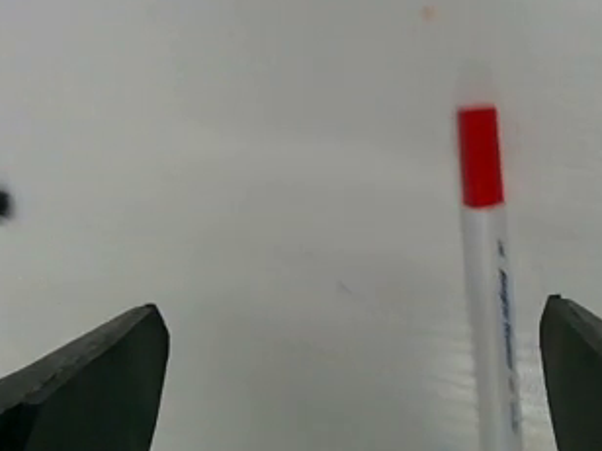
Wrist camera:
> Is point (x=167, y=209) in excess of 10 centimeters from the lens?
Yes
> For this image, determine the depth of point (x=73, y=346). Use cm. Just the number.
12
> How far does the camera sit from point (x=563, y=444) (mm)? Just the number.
129
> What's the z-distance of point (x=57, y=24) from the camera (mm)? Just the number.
262
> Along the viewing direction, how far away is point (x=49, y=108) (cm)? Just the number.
27
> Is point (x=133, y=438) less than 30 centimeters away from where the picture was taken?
Yes
